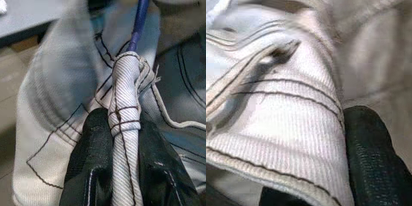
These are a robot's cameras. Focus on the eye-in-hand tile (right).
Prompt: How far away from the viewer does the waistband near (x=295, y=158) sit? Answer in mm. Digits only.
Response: 60

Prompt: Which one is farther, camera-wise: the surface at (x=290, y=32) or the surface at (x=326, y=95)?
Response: surface at (x=290, y=32)

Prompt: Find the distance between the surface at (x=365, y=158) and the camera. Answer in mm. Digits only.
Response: 64

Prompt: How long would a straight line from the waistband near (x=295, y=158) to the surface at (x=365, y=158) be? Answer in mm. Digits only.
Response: 15

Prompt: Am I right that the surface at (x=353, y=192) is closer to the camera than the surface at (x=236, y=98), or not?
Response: yes

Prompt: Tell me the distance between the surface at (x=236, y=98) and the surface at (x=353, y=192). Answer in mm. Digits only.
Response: 42

